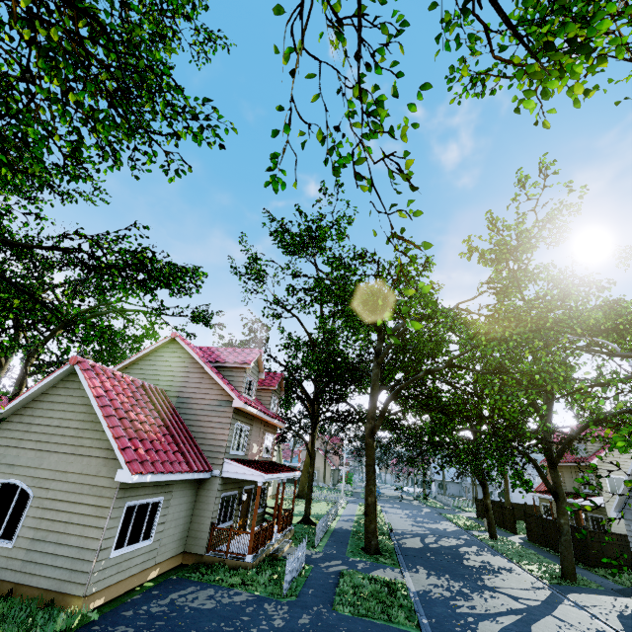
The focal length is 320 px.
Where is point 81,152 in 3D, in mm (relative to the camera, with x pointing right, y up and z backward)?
(-4282, 2984, -5770)

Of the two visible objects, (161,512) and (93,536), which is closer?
(93,536)

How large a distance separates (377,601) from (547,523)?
68.0 feet

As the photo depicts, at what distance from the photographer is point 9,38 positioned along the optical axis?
6199 millimetres

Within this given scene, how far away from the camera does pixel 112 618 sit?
8.04m

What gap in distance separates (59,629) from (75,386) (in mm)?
6481

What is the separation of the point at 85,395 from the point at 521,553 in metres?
27.6

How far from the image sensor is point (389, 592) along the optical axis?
12.3 metres

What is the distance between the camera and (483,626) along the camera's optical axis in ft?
34.2

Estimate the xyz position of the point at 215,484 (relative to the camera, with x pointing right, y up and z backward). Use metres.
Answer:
(-4.31, -7.24, -13.59)

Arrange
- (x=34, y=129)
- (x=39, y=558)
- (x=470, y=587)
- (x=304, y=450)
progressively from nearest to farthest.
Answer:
(x=34, y=129), (x=39, y=558), (x=470, y=587), (x=304, y=450)

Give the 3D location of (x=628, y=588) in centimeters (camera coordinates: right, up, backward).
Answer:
(1508, -1312, -1524)

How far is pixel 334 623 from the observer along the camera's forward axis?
931cm

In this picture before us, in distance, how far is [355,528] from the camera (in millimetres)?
23750

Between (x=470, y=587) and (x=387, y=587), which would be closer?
(x=387, y=587)

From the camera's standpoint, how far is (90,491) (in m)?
9.35

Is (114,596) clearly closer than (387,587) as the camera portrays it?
Yes

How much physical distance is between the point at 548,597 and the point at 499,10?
20.5m

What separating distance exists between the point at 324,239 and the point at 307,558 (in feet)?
84.1

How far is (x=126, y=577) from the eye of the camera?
9.68 metres

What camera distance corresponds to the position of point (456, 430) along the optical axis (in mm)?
20844

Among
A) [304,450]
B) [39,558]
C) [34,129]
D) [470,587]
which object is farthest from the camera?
[304,450]

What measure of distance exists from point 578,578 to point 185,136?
26.2 metres
